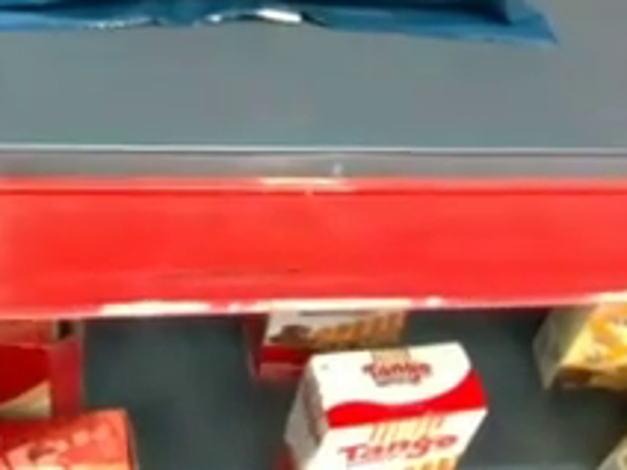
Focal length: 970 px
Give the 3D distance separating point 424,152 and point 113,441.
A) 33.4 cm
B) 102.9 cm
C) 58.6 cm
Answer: A)
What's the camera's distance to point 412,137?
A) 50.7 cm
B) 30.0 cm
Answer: B)
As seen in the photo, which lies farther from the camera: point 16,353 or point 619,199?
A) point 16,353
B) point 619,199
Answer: A)
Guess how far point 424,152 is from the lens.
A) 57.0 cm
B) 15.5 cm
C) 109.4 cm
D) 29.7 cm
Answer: D)
